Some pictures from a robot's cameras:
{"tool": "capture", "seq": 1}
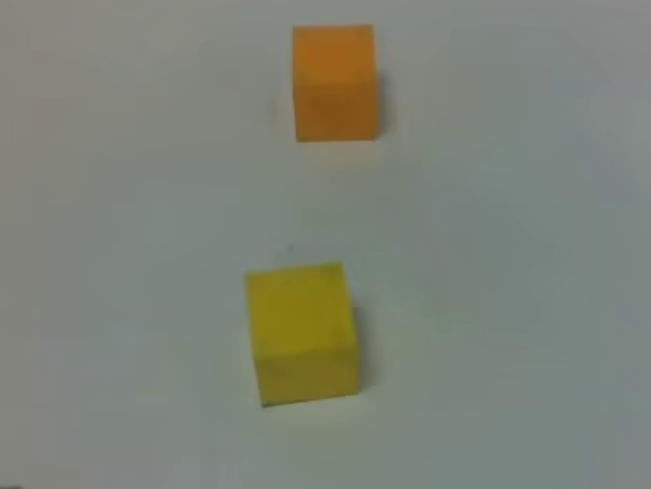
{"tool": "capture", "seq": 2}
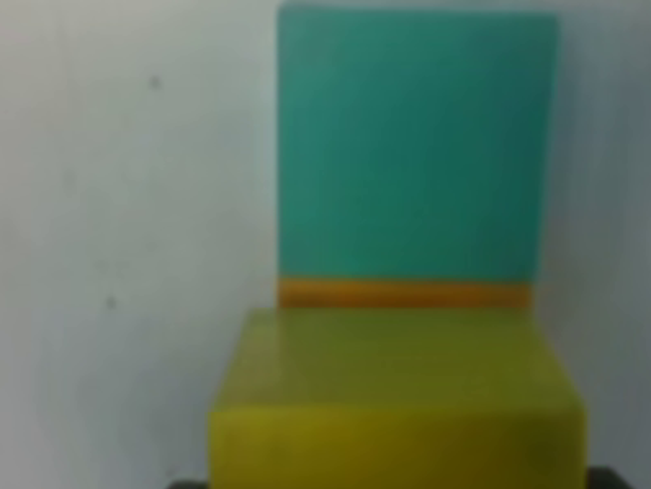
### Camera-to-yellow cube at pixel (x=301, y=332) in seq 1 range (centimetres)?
38.1 centimeters

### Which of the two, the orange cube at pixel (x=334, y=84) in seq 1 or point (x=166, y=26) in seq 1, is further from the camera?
Point (x=166, y=26) in seq 1

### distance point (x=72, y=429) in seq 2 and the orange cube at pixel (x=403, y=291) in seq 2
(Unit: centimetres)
7.3 centimeters

